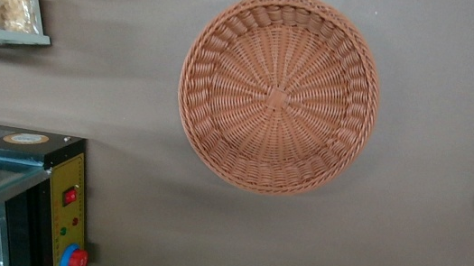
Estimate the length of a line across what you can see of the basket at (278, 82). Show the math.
Actual size ~ 28.8 cm
Opposite edges: (179, 93), (377, 93)
Size in the image = 377 - 179 = 198 px
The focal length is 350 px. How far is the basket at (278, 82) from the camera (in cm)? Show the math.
Depth = focal length * actual size / size in the image = 350 * 28.8 / 198 = 50.9 cm
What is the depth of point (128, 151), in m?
0.61
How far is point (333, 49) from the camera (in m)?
0.52
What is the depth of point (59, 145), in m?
0.54
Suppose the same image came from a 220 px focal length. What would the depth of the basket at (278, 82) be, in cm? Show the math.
Depth = focal length * actual size / size in the image = 220 * 28.8 / 198 = 32.0 cm
